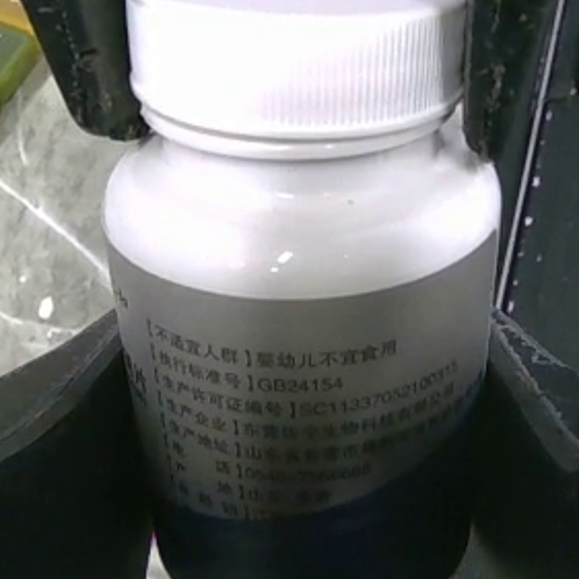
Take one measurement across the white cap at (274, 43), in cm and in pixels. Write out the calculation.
Actual size ≈ 3.5 cm
Opposite edges: (130, 43), (462, 43)
Size in the image = 462 - 130 = 332 px
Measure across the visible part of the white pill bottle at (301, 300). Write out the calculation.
Actual size ≈ 4.5 cm
Opposite edges: (113, 288), (489, 312)
Size in the image = sqrt((489 - 113)^2 + (312 - 288)^2) = 377 px
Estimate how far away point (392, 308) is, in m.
0.087
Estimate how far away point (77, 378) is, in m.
0.099
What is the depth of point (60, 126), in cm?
33.9
